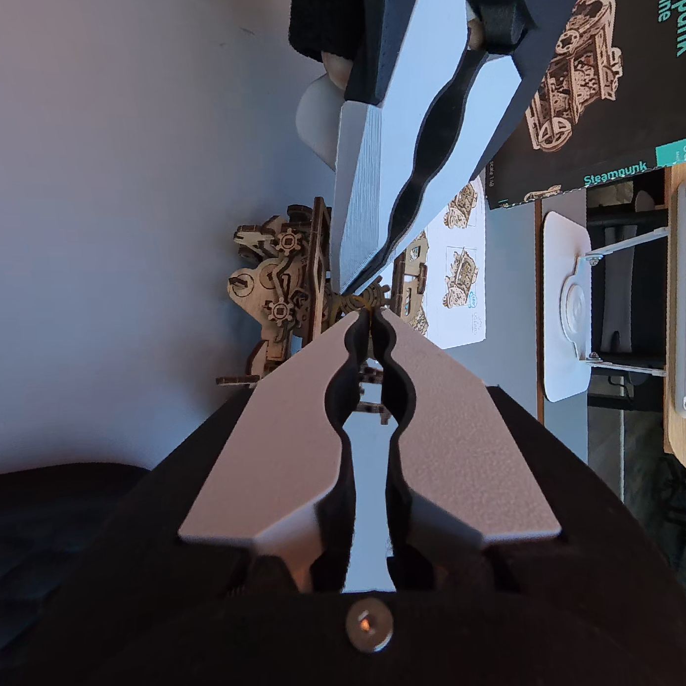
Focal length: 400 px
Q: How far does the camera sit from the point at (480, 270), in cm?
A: Depth: 34.4 cm.
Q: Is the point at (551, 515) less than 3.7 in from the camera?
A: Yes.
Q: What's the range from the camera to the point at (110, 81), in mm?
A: Its depth is about 167 mm.
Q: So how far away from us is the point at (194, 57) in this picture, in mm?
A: Estimated at 188 mm.
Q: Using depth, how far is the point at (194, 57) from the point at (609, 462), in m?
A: Estimated: 3.998 m.
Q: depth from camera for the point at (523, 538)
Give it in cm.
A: Roughly 6.1 cm from the viewpoint.
